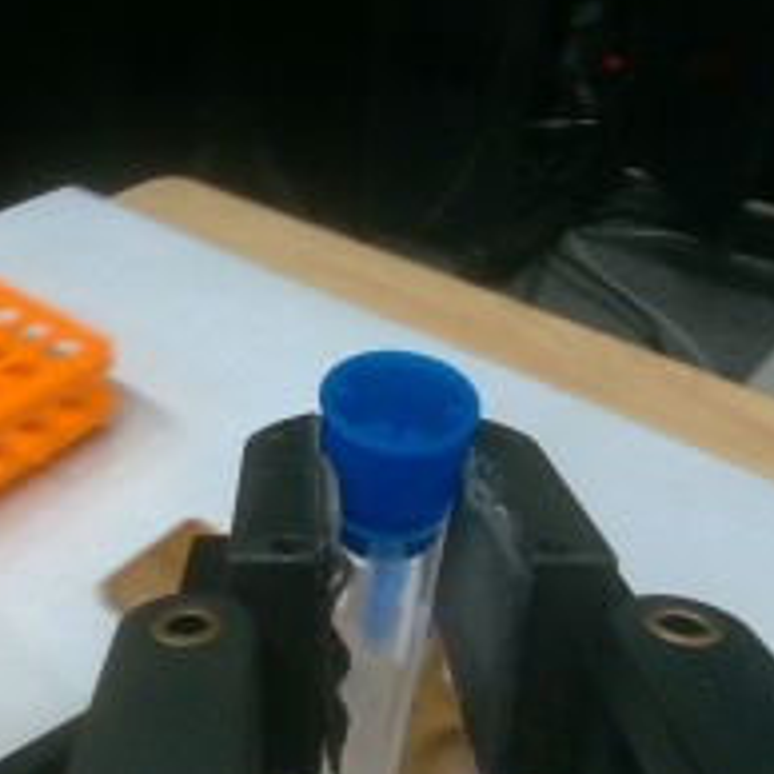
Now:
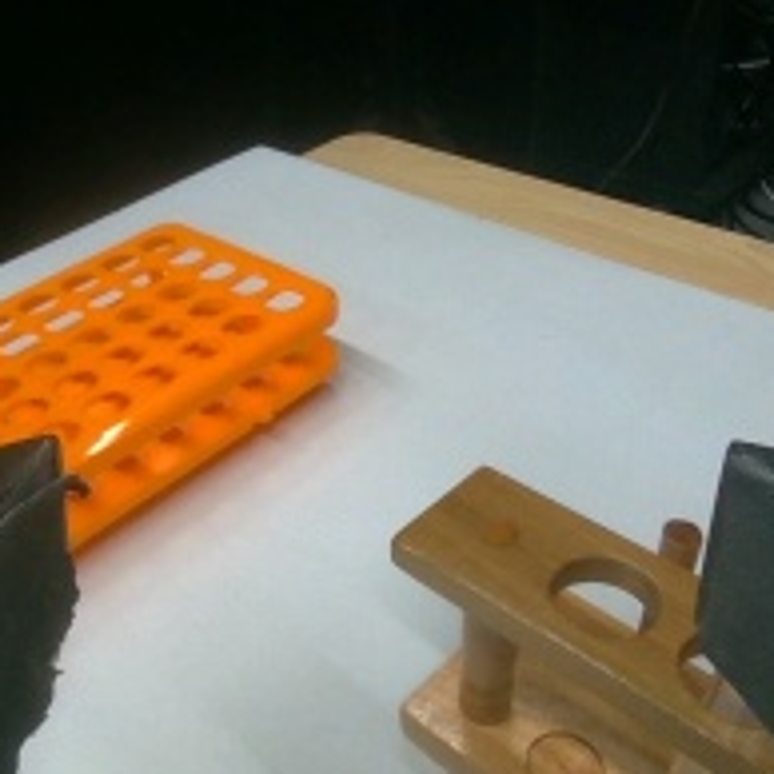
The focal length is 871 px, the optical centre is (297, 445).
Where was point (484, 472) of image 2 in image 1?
[190, 524]
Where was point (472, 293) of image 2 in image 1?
[251, 342]
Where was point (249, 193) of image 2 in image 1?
[52, 234]
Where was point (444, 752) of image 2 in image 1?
hidden
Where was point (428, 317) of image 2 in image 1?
[208, 363]
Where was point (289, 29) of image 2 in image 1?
[125, 58]
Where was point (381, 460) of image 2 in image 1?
[147, 500]
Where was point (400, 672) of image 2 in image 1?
hidden
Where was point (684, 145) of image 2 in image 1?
[495, 193]
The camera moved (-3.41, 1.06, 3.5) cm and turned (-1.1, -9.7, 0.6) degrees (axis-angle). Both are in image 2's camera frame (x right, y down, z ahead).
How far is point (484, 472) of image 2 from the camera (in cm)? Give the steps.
Match in image 1: (190, 524)
Lens distortion: small
Without the rotation = (190, 524) rotated by (1.1, 9.7, -0.6) degrees = (339, 507)
Parallax in x = 339 - 484 = -145 px
Pixels from centre = 339 - 297 = 42 px
Depth = (focal length · move right - pixels from centre · move ahead) / parallax = (871 · (-3.41) - 42 · 3.5) / (-145) = (-2970.11 - 147) / (-145) = -3117.11 / (-145) = 21.5 cm
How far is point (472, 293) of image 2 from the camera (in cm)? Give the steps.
Match in image 1: (251, 342)
Lens distortion: small
Without the rotation = (251, 342) rotated by (1.1, 9.7, -0.6) degrees = (398, 324)
Parallax in x = 398 - 472 = -74 px
Pixels from centre = 398 - 297 = 101 px
Depth = (focal length · move right - pixels from centre · move ahead) / parallax = (871 · (-3.41) - 101 · 3.5) / (-74) = (-2970.11 - 353.5) / (-74) = -3323.61 / (-74) = 44.9 cm
